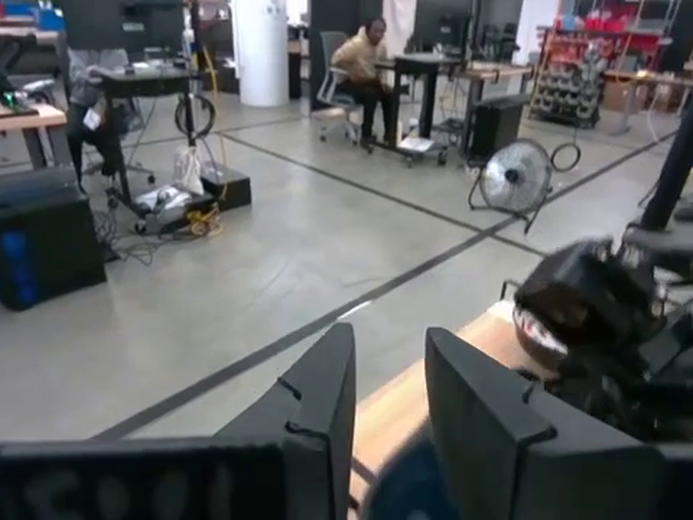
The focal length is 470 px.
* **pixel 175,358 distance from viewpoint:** 202 centimeters
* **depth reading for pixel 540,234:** 320 centimeters
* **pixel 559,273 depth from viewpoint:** 23 centimeters
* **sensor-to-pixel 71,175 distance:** 247 centimeters
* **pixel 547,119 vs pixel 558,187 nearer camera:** pixel 558,187
